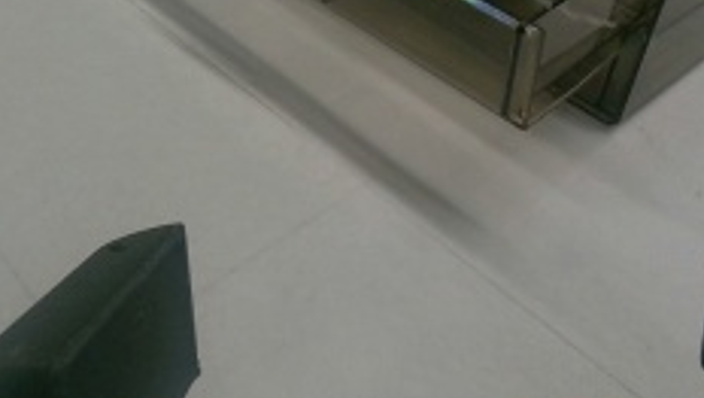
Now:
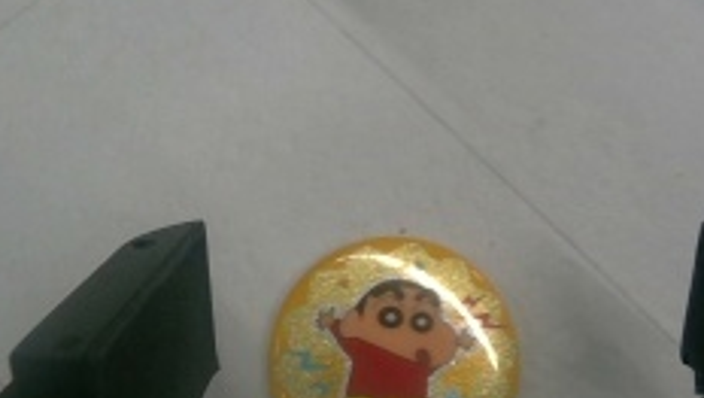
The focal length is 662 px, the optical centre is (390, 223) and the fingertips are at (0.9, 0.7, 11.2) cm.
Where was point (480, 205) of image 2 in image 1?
out of view
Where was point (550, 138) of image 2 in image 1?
[660, 360]
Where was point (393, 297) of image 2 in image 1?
out of view
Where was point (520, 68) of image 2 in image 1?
[626, 308]
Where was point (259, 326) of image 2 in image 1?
out of view
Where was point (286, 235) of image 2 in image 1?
out of view
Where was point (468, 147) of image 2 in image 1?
[598, 366]
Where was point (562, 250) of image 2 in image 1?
out of view
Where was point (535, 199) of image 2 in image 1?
out of view
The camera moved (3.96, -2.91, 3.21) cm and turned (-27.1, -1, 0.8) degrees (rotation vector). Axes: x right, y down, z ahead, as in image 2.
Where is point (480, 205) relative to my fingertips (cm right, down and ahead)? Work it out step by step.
Same point in image 1: out of view, so can't triangulate
Estimated depth ≈ 12.8 cm
Right of the camera = (x - centre x) · depth / focal length = (480 - 390) · 12.8 / 662 = 1.7 cm
Down from the camera = (y - centre y) · depth / focal length = (205 - 223) · 12.8 / 662 = -0.3 cm
Offset = (right, down, depth) - fingertips = (1.7, -0.3, 12.8) - (0.9, 0.7, 11.2) = (0.8, -1.0, 1.6) cm
Between the fingers? no
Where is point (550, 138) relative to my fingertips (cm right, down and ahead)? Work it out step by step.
Same point in image 1: (660, 360)
Lens distortion: small
With the camera's turn undone = (660, 360) rotated by (27.1, 1, -0.8) degrees = (678, 36)
Parallax in x = 678 - 550 = 128 px
Pixels from centre = 678 - 390 = 288 px
Depth = (focal length · move right - pixels from centre · move ahead) / parallax = (662 · 3.96 - 288 · 3.21) / 128 = (2621.52 - 924.48) / 128 = 1697.04 / 128 = 13.3 cm
Right of the camera = (x - centre x) · depth / focal length = (550 - 390) · 13.3 / 662 = 3.2 cm
Down from the camera = (y - centre y) · depth / focal length = (138 - 223) · 13.3 / 662 = -1.7 cm
Offset = (right, down, depth) - fingertips = (3.2, -1.7, 13.3) - (0.9, 0.7, 11.2) = (2.3, -2.4, 2.1) cm
Between the fingers? no
